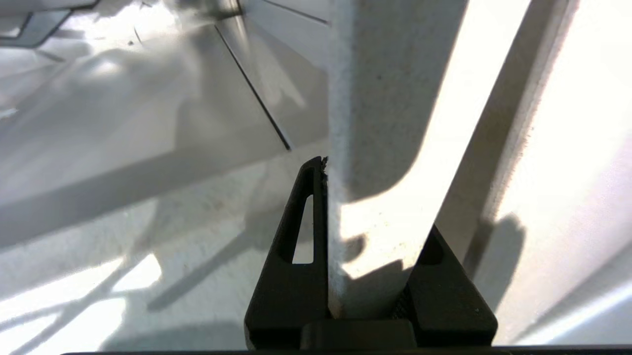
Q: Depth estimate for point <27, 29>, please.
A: About 55.0 cm
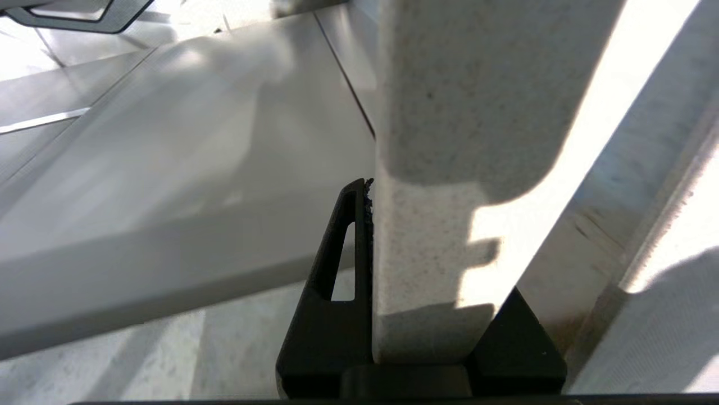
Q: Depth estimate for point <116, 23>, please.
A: About 56.2 cm
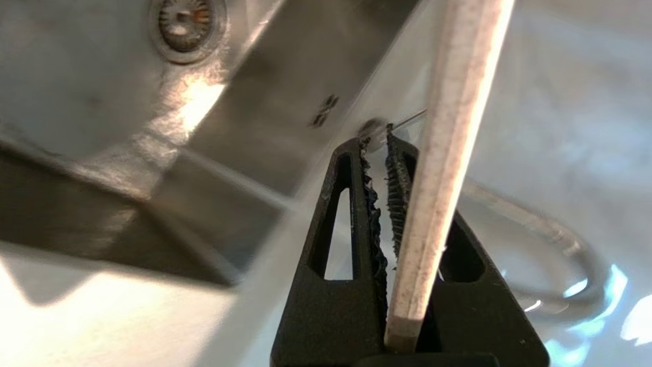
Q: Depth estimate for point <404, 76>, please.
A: About 61.1 cm
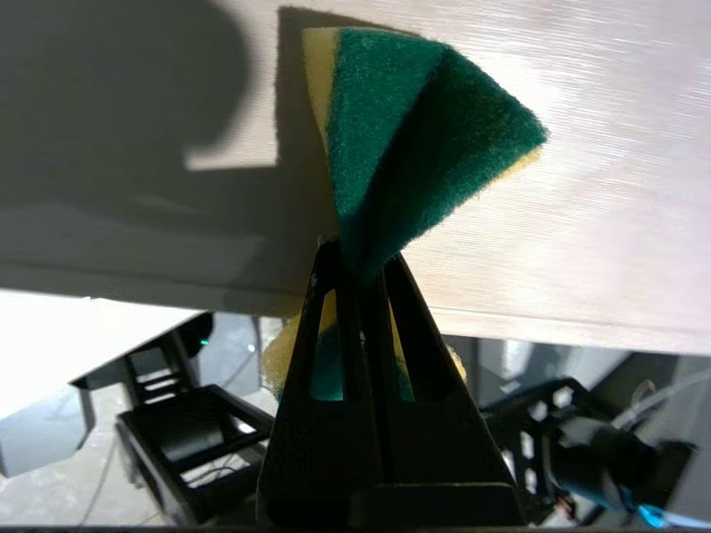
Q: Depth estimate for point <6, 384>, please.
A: About 24.1 cm
